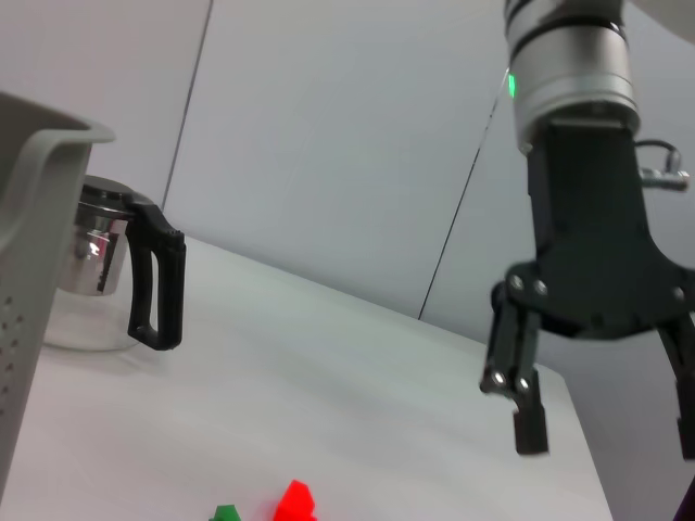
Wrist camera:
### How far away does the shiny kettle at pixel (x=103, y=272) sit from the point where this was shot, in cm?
50.6

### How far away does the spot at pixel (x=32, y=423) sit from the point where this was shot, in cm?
39.8

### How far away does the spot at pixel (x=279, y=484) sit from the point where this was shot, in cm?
41.5

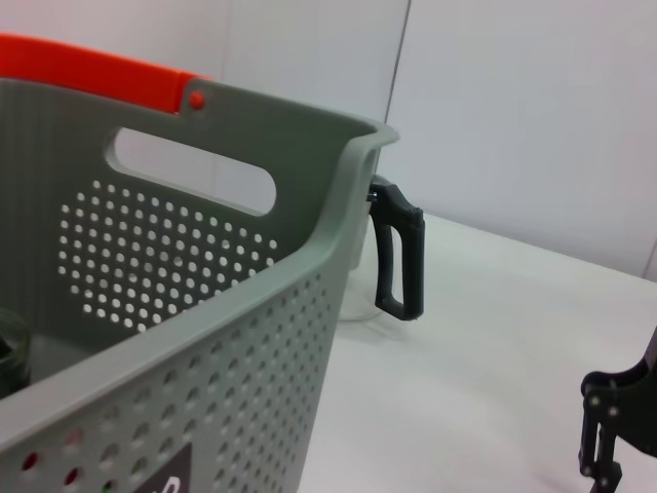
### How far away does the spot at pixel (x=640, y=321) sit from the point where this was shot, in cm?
63.8

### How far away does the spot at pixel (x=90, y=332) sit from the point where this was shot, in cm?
40.3

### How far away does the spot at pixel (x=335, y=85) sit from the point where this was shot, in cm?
76.4

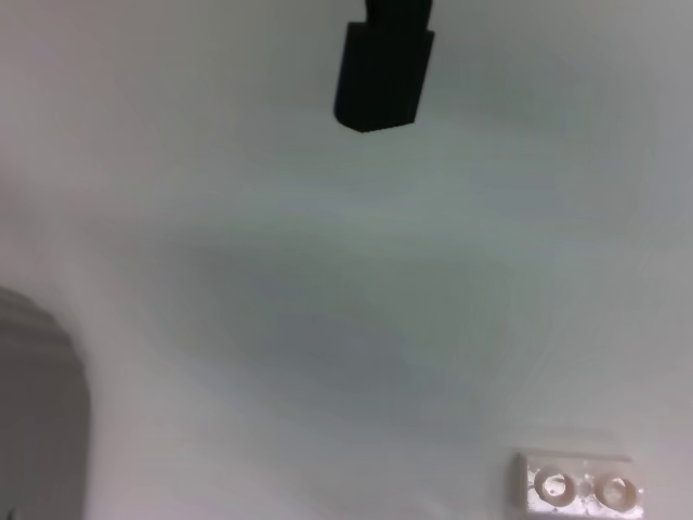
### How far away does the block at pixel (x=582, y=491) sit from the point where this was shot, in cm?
17.8

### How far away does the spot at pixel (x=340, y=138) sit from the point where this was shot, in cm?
21.0

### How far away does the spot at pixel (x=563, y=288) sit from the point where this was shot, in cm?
19.6

